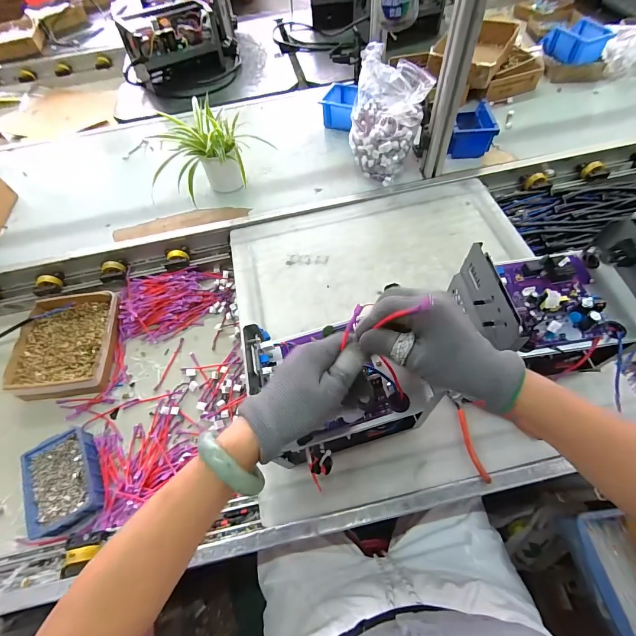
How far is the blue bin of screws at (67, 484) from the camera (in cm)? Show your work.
Endpoints: (62, 433), (62, 535)
True span ≈ 17.6 cm
Apparent span = 535 - 433 = 102 px
Focal length ≈ 340 px
Depth = focal length · true span / apparent span = 340 · 17.6 / 102 = 58.7 cm
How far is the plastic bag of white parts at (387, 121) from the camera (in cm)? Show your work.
Endpoints: (405, 59), (365, 175)
True span ≈ 27.8 cm
Apparent span = √((405 - 365)² + (175 - 59)²) = 123 px
Depth = focal length · true span / apparent span = 340 · 27.8 / 123 = 76.8 cm
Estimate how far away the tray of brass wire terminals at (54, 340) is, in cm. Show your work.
Endpoints: (13, 346), (116, 346)
True span ≈ 21.7 cm
Apparent span = 116 - 13 = 103 px
Depth = focal length · true span / apparent span = 340 · 21.7 / 103 = 71.6 cm
